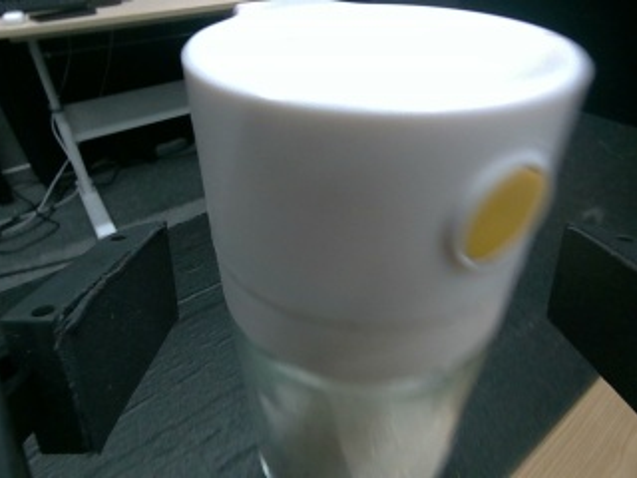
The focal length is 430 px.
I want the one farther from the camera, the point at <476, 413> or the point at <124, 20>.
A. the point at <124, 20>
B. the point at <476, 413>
A. the point at <124, 20>
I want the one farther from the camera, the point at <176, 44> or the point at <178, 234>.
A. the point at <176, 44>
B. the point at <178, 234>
A. the point at <176, 44>
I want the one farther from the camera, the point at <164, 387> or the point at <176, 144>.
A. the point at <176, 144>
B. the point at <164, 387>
A. the point at <176, 144>
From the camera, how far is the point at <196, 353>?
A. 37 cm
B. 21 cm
A. 37 cm
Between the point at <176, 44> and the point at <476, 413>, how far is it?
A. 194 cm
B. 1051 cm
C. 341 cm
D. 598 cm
A. 194 cm
